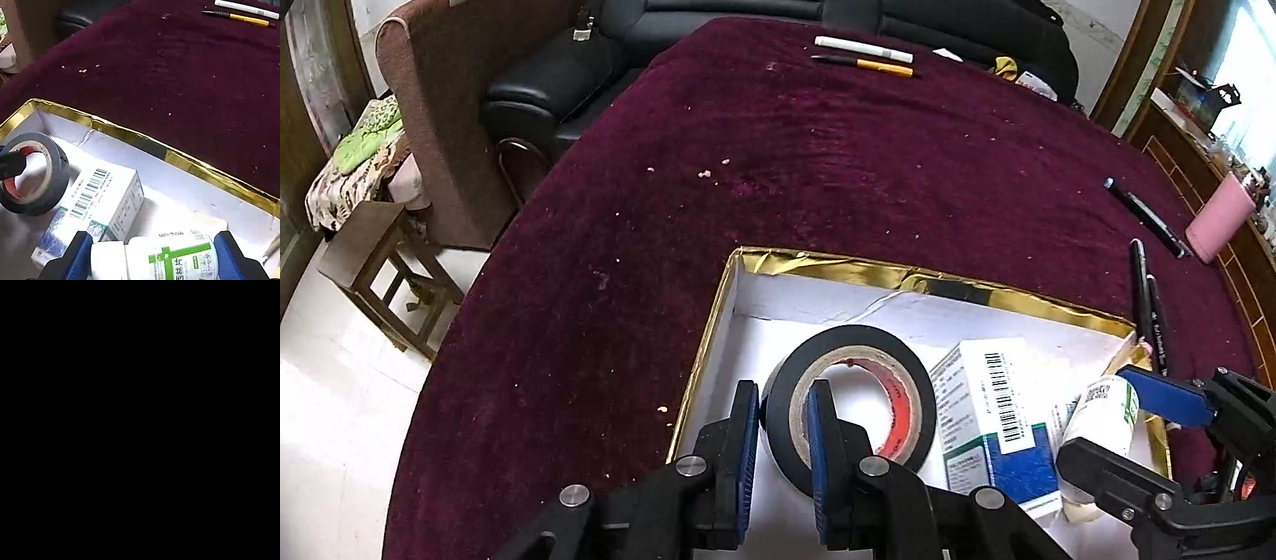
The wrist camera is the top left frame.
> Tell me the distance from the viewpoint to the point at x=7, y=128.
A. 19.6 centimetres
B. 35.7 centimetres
A
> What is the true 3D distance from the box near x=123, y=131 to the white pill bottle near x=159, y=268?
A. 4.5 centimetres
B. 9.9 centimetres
B
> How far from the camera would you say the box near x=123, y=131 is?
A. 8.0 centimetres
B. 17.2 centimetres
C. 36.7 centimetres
B
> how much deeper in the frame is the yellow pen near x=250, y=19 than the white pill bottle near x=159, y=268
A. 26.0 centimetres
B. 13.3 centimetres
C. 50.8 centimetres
A
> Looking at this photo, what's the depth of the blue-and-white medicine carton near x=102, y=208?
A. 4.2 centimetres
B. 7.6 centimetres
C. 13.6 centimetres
C
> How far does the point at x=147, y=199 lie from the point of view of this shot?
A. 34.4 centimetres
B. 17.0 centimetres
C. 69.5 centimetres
B
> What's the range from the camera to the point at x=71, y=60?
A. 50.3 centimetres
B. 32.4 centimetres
B
